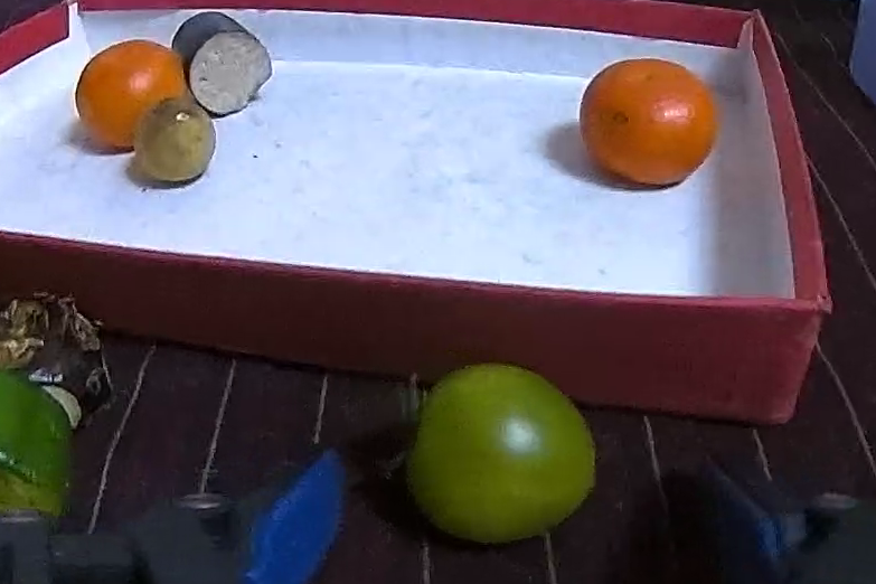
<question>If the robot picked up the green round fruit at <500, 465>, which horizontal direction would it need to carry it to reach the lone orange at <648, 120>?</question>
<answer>right</answer>
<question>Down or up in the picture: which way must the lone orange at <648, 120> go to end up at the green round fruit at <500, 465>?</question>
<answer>down</answer>
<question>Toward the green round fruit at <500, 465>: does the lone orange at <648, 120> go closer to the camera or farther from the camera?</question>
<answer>closer</answer>
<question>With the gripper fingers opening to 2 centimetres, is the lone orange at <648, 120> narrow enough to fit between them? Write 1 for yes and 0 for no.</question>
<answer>0</answer>
